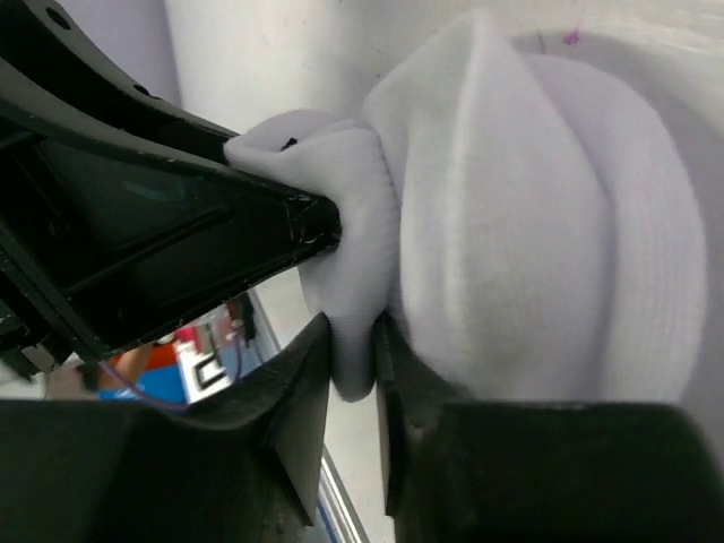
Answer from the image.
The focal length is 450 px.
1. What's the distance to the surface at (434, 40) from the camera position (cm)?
10.4 cm.
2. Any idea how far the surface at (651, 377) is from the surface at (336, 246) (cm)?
8.5 cm.
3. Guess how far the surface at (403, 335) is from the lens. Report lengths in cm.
12.2 cm.
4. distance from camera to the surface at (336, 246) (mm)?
133 mm.
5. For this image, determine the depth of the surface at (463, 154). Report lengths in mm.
96 mm.
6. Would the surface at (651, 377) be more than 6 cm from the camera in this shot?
Yes.
